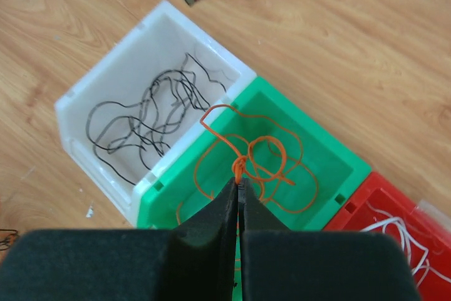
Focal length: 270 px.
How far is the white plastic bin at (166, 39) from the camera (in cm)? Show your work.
Physical size ≈ 18.1 cm
Opposite edges: (87, 173), (203, 32)
Apparent size = √((203 - 87)² + (173 - 32)²) = 183 px
Distance = focal length × physical size / apparent size = 270 × 18.1 / 183 = 26.7 cm
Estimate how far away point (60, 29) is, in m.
0.350
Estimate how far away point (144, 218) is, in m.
0.235
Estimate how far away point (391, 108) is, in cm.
29.3
